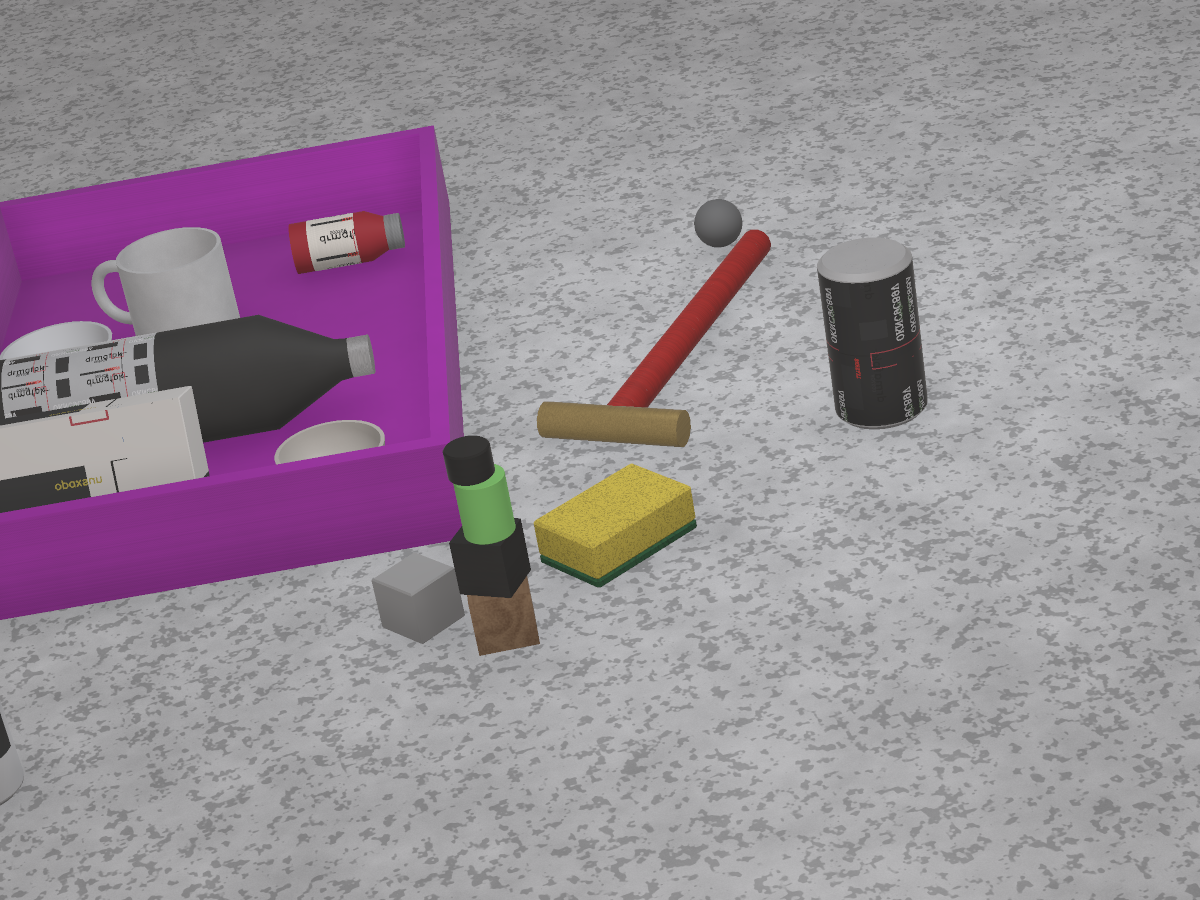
is the bottle at [211, 359] further away than 3 m from cam
=> No.
Work out which of the mug at [170, 281] and the block at [490, 564] is closer to the camera.
=> The block.
Which lies at the greater depth: the cylinder at [486, 509] or the spot at pixel [148, 365]?
=> The spot at pixel [148, 365].
i need the depth for the spot at pixel [808, 667]
I need it in m.
=> ~1.56 m.
What is the direct line distance between the cylinder at [486, 509] and the block at [490, 564] (m)?
=> ~0.04 m.
What is the Euclidean distance between the spot at pixel [808, 667] and the mug at [170, 281] (m)?
=> ~0.72 m.
Looking at this photo, would you say the spot at pixel [393, 339] is nearer to the camera than the spot at pixel [862, 306]?
=> No.
